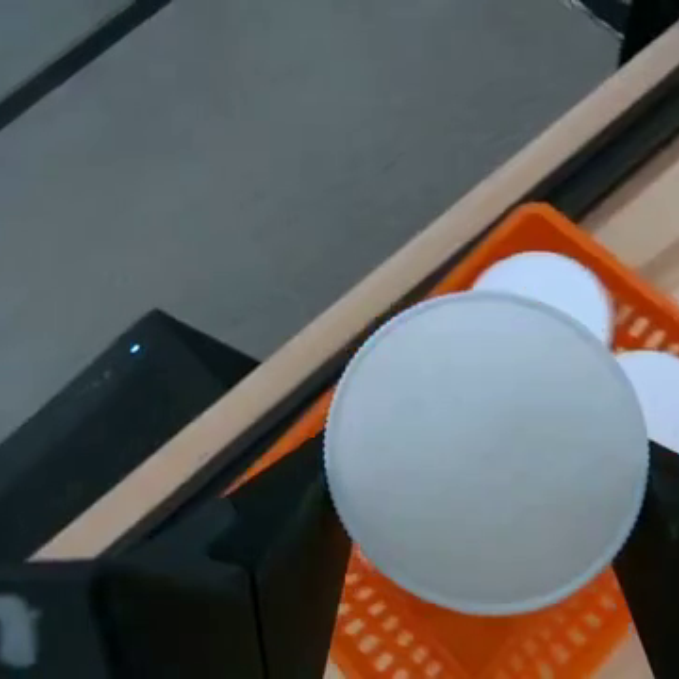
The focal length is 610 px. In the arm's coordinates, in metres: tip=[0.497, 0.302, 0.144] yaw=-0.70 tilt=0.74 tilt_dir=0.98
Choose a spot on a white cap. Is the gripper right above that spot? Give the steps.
White cap: at (489, 453)
Where the gripper would land: (481, 452)
Gap right in the image: about 0.002 m
Gap up in the image: about -0.007 m
Image right, in the arm's axes = (cos(yaw), sin(yaw)) = (cos(-0.70), sin(-0.70)) = (0.765, -0.644)
Image up, in the arm's axes = (-sin(yaw), cos(yaw)) = (0.644, 0.765)
Move = gap right * image right + gap up * image up = 0.002 * (0.765, -0.644) + (-0.007) * (0.644, 0.765) = (-0.003, -0.007) m
New position = tip + move = (0.497, 0.302) + (-0.003, -0.007) = (0.494, 0.295) m
Distance to move = sqrt((-0.003)^2 + (-0.007)^2) = 0.008 m
Lined up (within 0.02 m)? 0.008 < 0.02, so yes
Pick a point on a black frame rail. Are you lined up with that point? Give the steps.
Black frame rail: at (574, 170)
Where the gripper would land: (481, 452)
Gap right in the image: about 0.042 m
Gap up in the image: about 0.141 m
Image right, in the arm's axes = (cos(yaw), sin(yaw)) = (cos(-0.70), sin(-0.70)) = (0.765, -0.644)
Image up, in the arm's axes = (-sin(yaw), cos(yaw)) = (0.644, 0.765)
Move = gap right * image right + gap up * image up = 0.042 * (0.765, -0.644) + 0.141 * (0.644, 0.765) = (0.123, 0.081) m
New position = tip + move = (0.497, 0.302) + (0.123, 0.081) = (0.620, 0.383) m
Distance to move = sqrt(0.123^2 + 0.081^2) = 0.147 m
Lined up (within 0.02 m)? 0.147 >= 0.02, so no
